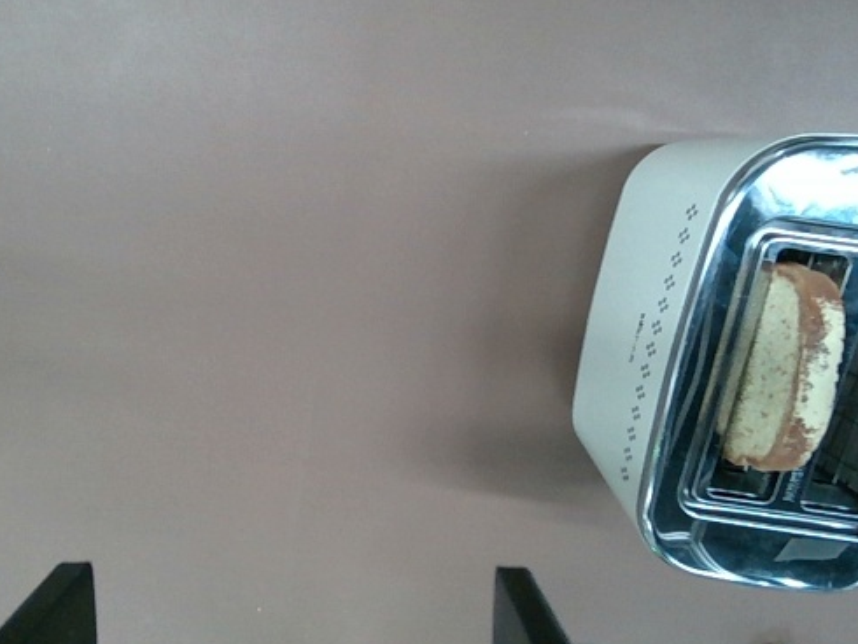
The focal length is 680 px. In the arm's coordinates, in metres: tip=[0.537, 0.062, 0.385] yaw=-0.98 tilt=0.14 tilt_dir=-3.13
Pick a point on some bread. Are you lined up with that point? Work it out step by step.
Bread: at (780, 419)
Spot straight below the gripper: (365, 297)
Offset right in the picture: about 0.211 m
Offset up in the picture: about -0.023 m
Picture right, in the arm's axes = (cos(yaw), sin(yaw)) = (cos(-0.98), sin(-0.98)) = (0.557, -0.830)
Picture up, in the arm's axes = (-sin(yaw), cos(yaw)) = (0.830, 0.557)
Move = offset right * picture right + offset up * picture up = 0.211 * (0.557, -0.830) + (-0.023) * (0.830, 0.557) = (0.098, -0.188) m
Target = tip + move = (0.537, 0.062) + (0.098, -0.188) = (0.635, -0.126) m
Distance to move = sqrt(0.098^2 + (-0.188)^2) = 0.212 m
Lined up (within 0.02 m)? 0.212 >= 0.02, so no
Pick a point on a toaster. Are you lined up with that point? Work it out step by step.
Toaster: at (713, 210)
Spot straight below the gripper: (365, 297)
Offset right in the picture: about 0.183 m
Offset up in the picture: about 0.076 m
Picture right, in the arm's axes = (cos(yaw), sin(yaw)) = (cos(-0.98), sin(-0.98)) = (0.557, -0.830)
Picture up, in the arm's axes = (-sin(yaw), cos(yaw)) = (0.830, 0.557)
Move = offset right * picture right + offset up * picture up = 0.183 * (0.557, -0.830) + 0.076 * (0.830, 0.557) = (0.165, -0.110) m
Target = tip + move = (0.537, 0.062) + (0.165, -0.110) = (0.702, -0.048) m
Distance to move = sqrt(0.165^2 + (-0.110)^2) = 0.198 m
Lined up (within 0.02 m)? 0.198 >= 0.02, so no
